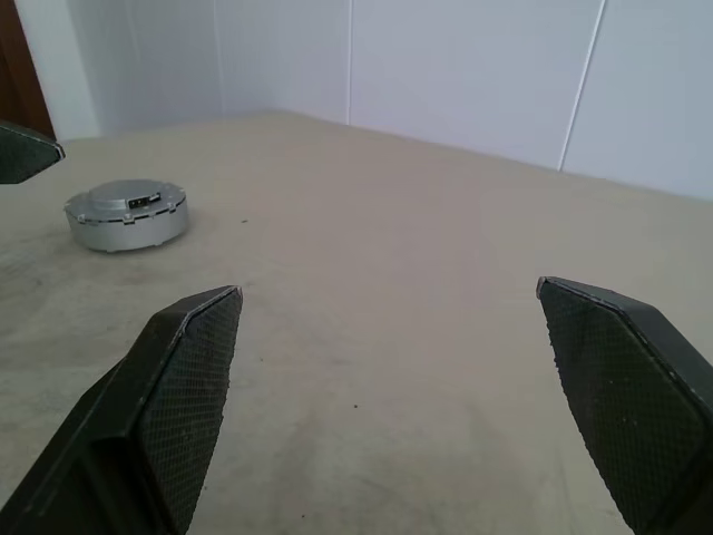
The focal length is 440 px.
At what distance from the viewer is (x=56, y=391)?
0.228 m

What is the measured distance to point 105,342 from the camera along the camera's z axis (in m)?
0.263

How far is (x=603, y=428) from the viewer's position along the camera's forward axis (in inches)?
3.05

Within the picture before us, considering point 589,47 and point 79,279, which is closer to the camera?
point 79,279

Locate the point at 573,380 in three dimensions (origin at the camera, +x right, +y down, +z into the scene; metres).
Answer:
(0.044, 0.022, 0.088)

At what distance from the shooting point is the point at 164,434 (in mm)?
64

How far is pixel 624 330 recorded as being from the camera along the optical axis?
7.2 cm

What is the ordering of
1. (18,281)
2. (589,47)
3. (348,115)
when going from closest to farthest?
(18,281) → (589,47) → (348,115)

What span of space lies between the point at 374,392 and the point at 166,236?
24.3cm

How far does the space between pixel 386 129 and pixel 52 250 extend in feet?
1.942

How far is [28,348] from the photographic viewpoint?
0.258 metres

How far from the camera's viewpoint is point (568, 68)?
57.5cm

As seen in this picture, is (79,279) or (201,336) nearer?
(201,336)

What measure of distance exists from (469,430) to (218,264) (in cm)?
22.8

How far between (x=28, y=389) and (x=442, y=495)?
0.703ft

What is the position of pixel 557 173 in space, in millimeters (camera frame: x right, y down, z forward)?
(277, -128, 589)

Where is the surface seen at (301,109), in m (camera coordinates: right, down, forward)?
(-0.101, -0.325, 0.899)

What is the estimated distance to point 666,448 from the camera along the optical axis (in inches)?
2.46

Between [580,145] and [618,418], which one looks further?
[580,145]

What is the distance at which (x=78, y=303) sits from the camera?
0.979ft

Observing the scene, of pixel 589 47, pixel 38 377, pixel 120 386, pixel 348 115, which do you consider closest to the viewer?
pixel 120 386

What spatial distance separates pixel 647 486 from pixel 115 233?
0.371 metres
